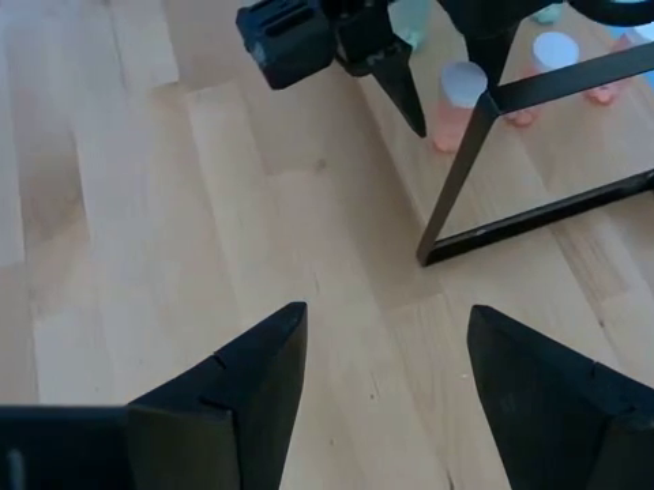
From the table at (386, 381) to the spot at (250, 293) it is 0.113 m.
From the spot at (406, 430) to the spot at (374, 453) it is 0.025 m.
From the spot at (626, 330) to the spot at (616, 89) it is 0.170 m.
From the spot at (324, 325) to the spot at (542, 93) it is 0.205 m.
The camera depth at the spot at (406, 430) is 0.279 m.
From the viewpoint of this photo, the table at (386, 381) is 0.291 m away.
Seen from the camera, the spot at (324, 325) lies at a depth of 0.306 m.
Of the two, the spot at (542, 93) and the spot at (626, 330), the farther is the spot at (626, 330).
